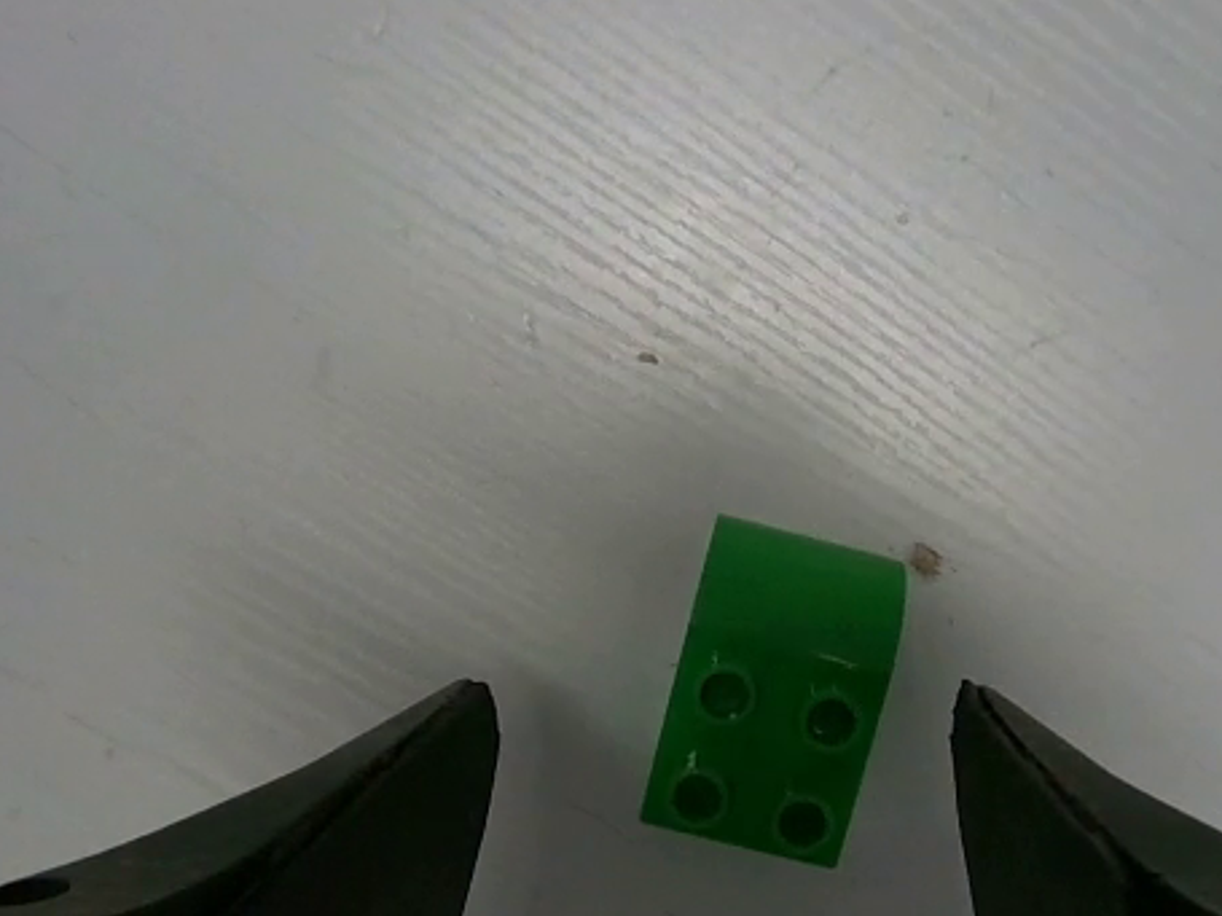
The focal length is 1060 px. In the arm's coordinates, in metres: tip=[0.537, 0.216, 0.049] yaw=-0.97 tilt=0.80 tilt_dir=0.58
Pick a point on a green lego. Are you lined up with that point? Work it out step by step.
Green lego: pixel (780, 686)
Where the gripper would land if lowered straight down: (722, 703)
Error right in the image ~ 0.009 m
Error up in the image ~ 0.002 m
Image right, in the arm's axes = (cos(yaw), sin(yaw)) = (cos(-0.97), sin(-0.97)) = (0.565, -0.825)
Image up, in the arm's axes = (-sin(yaw), cos(yaw)) = (0.825, 0.565)
Move = error right * image right + error up * image up = 0.009 * (0.565, -0.825) + 0.002 * (0.825, 0.565) = (0.007, -0.006) m
New position = tip + move = (0.537, 0.216) + (0.007, -0.006) = (0.544, 0.210) m
Length of the move = sqrt(0.007**2 + (-0.006)**2) = 0.009 m
Lined up (within 0.02 m)? 0.009 < 0.02, so yes
